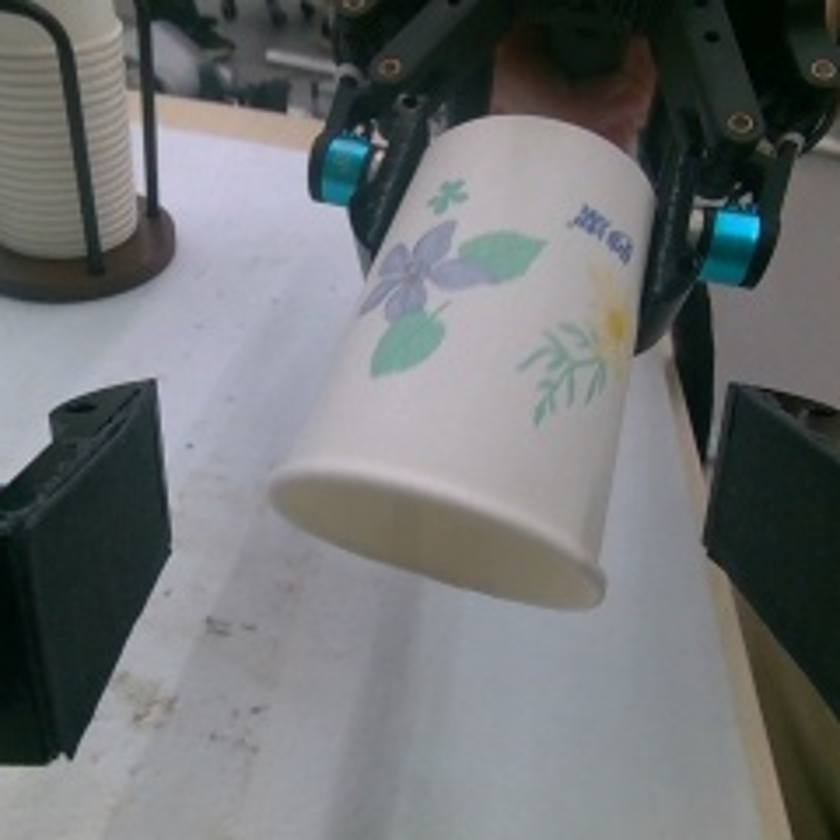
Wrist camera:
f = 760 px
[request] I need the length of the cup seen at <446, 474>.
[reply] About 8.8 cm
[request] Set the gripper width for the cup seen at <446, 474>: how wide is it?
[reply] About 4.9 cm
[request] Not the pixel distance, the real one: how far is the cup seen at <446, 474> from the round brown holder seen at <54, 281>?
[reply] About 30.0 cm
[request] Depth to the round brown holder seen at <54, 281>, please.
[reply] About 35.3 cm
